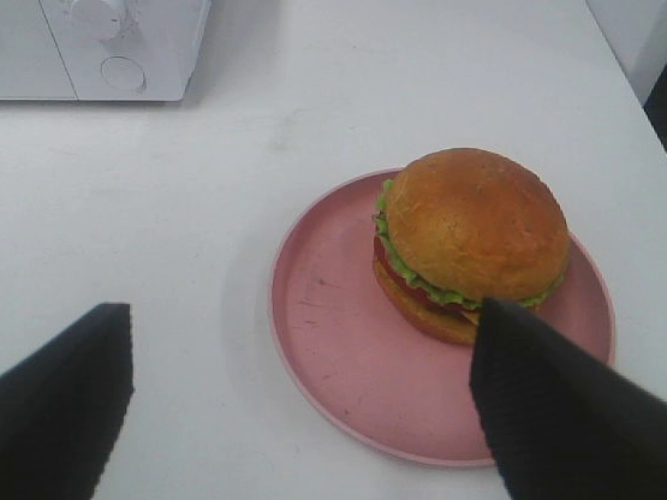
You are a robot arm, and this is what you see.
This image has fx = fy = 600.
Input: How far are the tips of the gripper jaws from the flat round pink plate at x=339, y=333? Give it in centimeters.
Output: About 27.7cm.
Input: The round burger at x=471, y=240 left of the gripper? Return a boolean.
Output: False
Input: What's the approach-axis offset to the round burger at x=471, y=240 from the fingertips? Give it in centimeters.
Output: About 19.1cm.
